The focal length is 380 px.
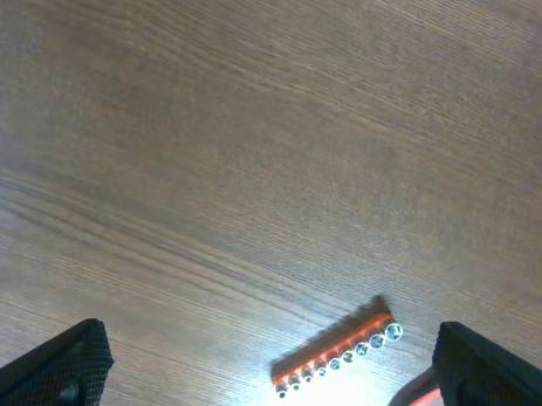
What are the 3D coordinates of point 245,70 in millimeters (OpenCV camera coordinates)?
(-21, -109, 311)

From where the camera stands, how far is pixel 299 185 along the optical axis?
32.3 centimetres

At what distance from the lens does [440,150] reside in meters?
0.333

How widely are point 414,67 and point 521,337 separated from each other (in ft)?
0.883

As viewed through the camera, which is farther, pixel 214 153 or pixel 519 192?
pixel 519 192

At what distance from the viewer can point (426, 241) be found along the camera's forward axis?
13.32 inches

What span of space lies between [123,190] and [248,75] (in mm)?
139

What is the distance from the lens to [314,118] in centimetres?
31.9

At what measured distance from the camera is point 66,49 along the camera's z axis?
0.296 m

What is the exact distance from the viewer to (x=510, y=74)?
1.095 feet

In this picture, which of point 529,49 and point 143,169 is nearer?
point 143,169

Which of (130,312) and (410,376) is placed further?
(410,376)

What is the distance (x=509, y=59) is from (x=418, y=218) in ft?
0.531

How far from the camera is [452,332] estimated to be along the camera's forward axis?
8.8cm

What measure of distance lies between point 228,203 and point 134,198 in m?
0.077

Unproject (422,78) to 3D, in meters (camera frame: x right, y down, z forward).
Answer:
(0.130, -0.107, 0.326)

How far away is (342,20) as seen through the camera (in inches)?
12.41

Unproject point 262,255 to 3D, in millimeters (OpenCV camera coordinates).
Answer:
(-7, 45, 325)

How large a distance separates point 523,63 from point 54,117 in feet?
1.319

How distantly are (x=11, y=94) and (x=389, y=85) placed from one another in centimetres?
30.7

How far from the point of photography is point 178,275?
319 millimetres
